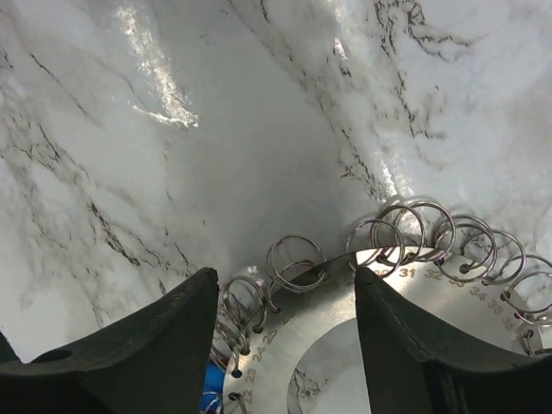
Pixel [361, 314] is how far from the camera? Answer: 12.7 cm
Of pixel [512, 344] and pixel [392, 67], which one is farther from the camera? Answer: pixel [512, 344]
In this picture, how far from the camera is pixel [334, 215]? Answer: 16.0 cm
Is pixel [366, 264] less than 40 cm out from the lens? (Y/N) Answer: Y
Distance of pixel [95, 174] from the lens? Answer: 16.1 cm
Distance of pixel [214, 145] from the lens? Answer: 15.6 cm
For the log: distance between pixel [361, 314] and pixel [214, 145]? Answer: 8.0 cm
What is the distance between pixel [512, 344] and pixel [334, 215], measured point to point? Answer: 9.7 cm
